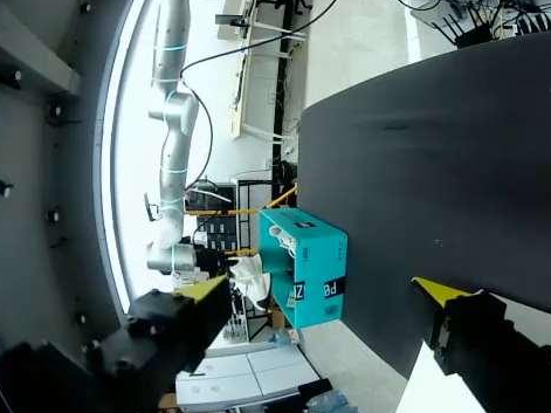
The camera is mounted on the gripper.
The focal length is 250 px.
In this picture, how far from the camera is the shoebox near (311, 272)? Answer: Around 63.6 centimeters.
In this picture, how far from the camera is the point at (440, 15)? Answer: Around 65.7 centimeters.
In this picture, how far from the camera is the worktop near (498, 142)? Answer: Around 23.7 centimeters.
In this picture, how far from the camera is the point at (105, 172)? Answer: Around 265.6 centimeters.
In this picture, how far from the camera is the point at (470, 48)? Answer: Around 24.6 centimeters.
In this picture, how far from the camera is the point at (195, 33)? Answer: Around 283.3 centimeters.
